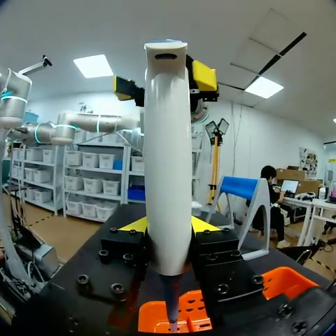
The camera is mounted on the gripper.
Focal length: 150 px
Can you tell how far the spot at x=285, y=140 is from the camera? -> about 2.97 m
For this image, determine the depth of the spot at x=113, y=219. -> about 0.71 m
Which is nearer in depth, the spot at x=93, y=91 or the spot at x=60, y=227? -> the spot at x=60, y=227
